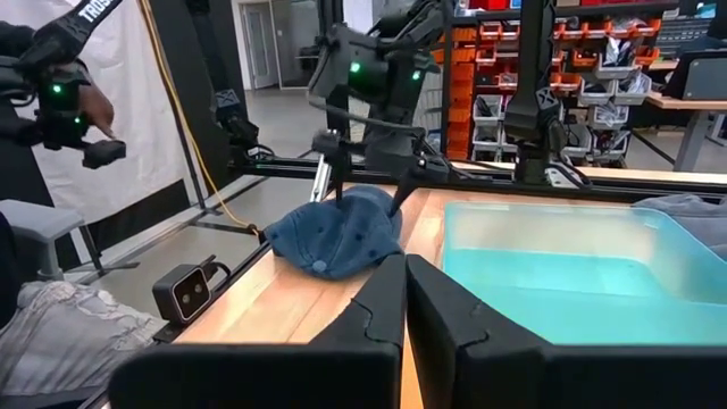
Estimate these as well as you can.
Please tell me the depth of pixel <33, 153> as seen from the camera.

170 cm

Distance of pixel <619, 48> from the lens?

176 cm

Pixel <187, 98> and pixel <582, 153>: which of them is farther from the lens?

pixel <187, 98>

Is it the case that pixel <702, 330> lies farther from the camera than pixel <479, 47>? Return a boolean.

false

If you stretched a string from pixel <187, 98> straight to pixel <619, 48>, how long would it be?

253 cm

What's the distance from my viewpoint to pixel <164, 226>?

236 cm

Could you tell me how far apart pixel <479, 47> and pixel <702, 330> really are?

220 cm

